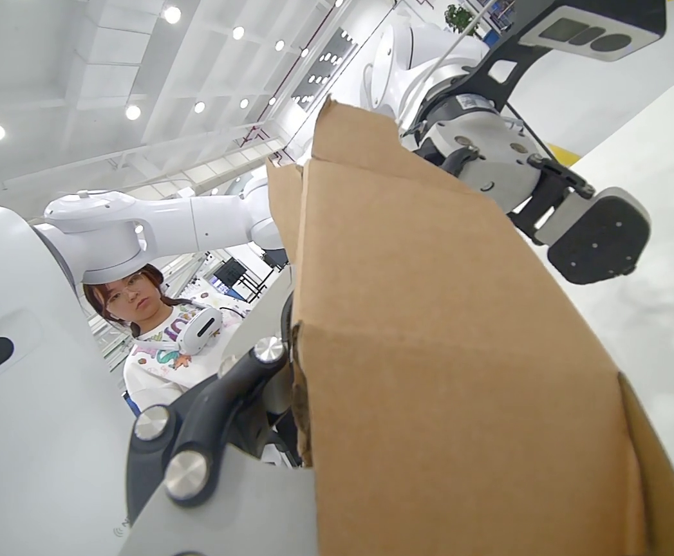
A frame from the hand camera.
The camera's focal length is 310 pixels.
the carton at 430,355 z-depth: 6.4 centimeters
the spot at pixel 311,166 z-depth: 11.0 centimeters
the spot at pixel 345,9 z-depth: 512.2 centimeters
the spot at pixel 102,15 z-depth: 313.0 centimeters
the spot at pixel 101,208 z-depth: 41.4 centimeters
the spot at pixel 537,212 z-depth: 20.1 centimeters
